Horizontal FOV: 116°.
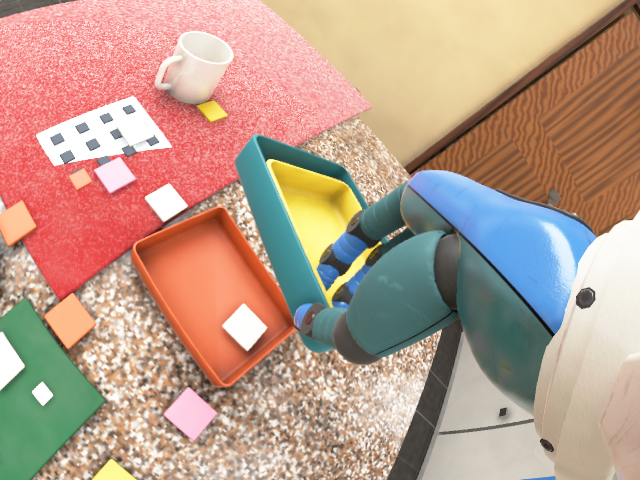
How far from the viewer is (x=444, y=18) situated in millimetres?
1280

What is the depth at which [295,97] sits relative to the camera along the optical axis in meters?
0.69

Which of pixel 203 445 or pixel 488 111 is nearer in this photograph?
pixel 203 445

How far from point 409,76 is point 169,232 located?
1.65 metres

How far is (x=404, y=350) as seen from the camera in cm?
53.9

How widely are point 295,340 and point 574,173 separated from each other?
5.572 feet

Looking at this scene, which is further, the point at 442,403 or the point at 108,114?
the point at 442,403

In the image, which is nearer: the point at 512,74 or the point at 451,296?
the point at 451,296

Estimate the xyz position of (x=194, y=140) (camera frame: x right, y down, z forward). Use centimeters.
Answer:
(-19.8, -15.7, 45.5)

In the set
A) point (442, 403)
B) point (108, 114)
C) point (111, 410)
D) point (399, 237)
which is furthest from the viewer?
point (442, 403)

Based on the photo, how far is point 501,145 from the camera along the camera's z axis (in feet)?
4.68

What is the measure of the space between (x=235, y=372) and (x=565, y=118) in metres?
1.74

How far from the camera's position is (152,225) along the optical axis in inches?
14.09

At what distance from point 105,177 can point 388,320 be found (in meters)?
0.40

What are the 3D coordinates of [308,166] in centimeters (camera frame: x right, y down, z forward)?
(-1.0, -6.7, 28.3)

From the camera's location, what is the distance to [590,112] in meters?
1.07

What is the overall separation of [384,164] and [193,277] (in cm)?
59.7

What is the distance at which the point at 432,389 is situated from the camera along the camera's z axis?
1.69 m

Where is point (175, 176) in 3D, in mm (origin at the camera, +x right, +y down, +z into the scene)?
(-204, -89, 408)

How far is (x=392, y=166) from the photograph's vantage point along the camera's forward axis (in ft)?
2.72

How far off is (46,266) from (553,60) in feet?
6.17

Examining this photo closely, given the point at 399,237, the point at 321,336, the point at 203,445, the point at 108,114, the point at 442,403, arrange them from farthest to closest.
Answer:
the point at 442,403 → the point at 108,114 → the point at 203,445 → the point at 399,237 → the point at 321,336

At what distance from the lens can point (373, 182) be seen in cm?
72.7
